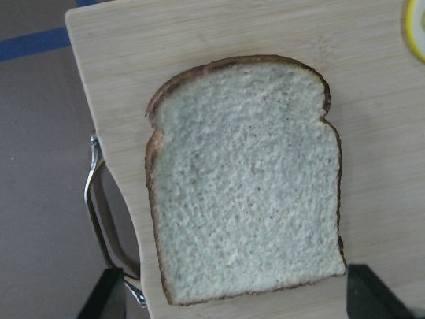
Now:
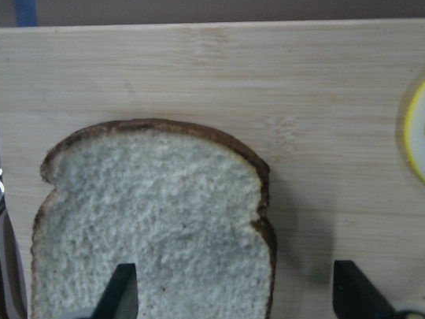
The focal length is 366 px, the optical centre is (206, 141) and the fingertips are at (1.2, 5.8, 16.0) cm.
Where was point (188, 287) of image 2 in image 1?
[278, 181]
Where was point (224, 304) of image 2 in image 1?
[306, 185]
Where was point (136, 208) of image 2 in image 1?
[230, 130]
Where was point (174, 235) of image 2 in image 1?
[263, 143]
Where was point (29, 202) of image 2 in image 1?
[128, 154]
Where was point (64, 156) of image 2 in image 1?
[167, 103]
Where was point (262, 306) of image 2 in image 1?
[334, 178]
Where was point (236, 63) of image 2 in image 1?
[283, 0]
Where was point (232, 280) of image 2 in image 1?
[310, 165]
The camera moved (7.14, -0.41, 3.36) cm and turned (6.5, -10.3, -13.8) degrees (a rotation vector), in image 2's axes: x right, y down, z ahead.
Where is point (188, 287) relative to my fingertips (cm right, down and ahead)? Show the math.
In image 1: (278, 181)
Lens distortion: small
Without the rotation = (278, 181) rotated by (-6.5, 10.3, 13.8) degrees = (333, 252)
Disparity in x = 333 - 188 = 145 px
Pixels from centre = 333 - 206 = 127 px
Depth = (focal length * move right - pixels from centre * move ahead) / disparity = (366 * 7.14 - 127 * 3.36) / 145 = (2613.24 - 426.72) / 145 = 2186.52 / 145 = 15.1 cm
Right of the camera = (x - centre x) * depth / focal length = (188 - 206) * 15.1 / 366 = -0.7 cm
Down from the camera = (y - centre y) * depth / focal length = (287 - 141) * 15.1 / 366 = 6.0 cm
Offset = (right, down, depth) - fingertips = (-0.7, 6.0, 15.1) - (1.2, 5.8, 16.0) = (-1.9, 0.2, -0.9) cm
Would closing now pinch that exact spot? yes
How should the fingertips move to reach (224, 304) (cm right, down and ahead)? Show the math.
In image 1: (306, 185)
Lens distortion: small
Without the rotation = (306, 185) rotated by (-6.5, 10.3, 13.8) degrees = (364, 265)
Disparity in x = 364 - 224 = 140 px
Pixels from centre = 364 - 206 = 158 px
Depth = (focal length * move right - pixels from centre * move ahead) / disparity = (366 * 7.14 - 158 * 3.36) / 140 = (2613.24 - 530.88) / 140 = 2082.36 / 140 = 14.9 cm
Right of the camera = (x - centre x) * depth / focal length = (224 - 206) * 14.9 / 366 = 0.7 cm
Down from the camera = (y - centre y) * depth / focal length = (304 - 141) * 14.9 / 366 = 6.6 cm
Offset = (right, down, depth) - fingertips = (0.7, 6.6, 14.9) - (1.2, 5.8, 16.0) = (-0.5, 0.8, -1.1) cm
Would closing now pinch that exact spot? yes
